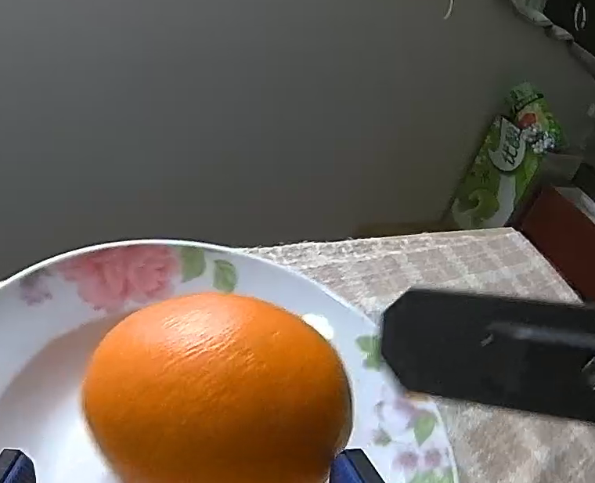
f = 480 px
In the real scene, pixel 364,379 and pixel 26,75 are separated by 15 inches, point to point.
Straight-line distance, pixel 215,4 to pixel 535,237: 25 inches.
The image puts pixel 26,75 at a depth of 15 inches.
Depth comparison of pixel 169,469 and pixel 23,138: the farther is pixel 23,138.
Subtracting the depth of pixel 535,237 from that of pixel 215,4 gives -14 inches.
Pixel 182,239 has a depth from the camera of 24 inches.
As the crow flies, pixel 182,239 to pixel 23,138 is 10 inches.
